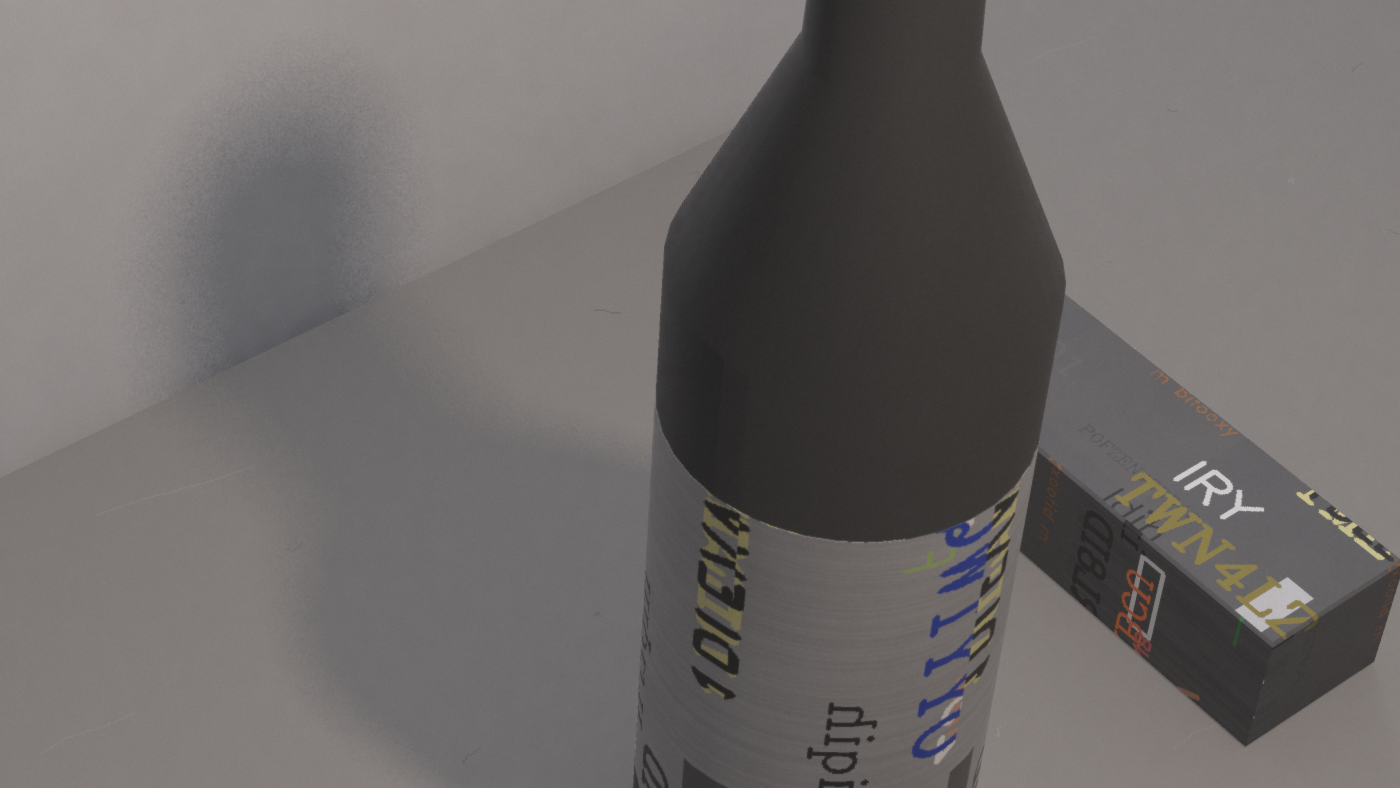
(1) Quick one: depth of the surface at column 170, row 188 (cm)?
Solution: 75.9 cm.
(2) Can you tell if the surface at column 1234, row 654 is more than 200 cm away from the camera?
Solution: Nope
(3) Compute the depth of the surface at column 967, row 759 in camera coordinates. Measure in cm.
Solution: 64.0 cm.
(4) From the camera's point of view, which is nearer: the surface at column 1379, row 278 or the surface at column 1097, row 550?
Solution: The surface at column 1097, row 550 is closer to the camera.
(5) From where this photo was taken, how far away is the surface at column 458, row 174 (cm)?
Solution: Looks like 82.8 cm.
(6) Is the surface at column 153, row 20 less than 43 cm out from the lens?
Solution: Nope
(7) Compute the norm of the vector from the surface at column 153, row 20 to the surface at column 1234, row 654. Measure in cm.
Solution: The distance is about 29.8 cm.
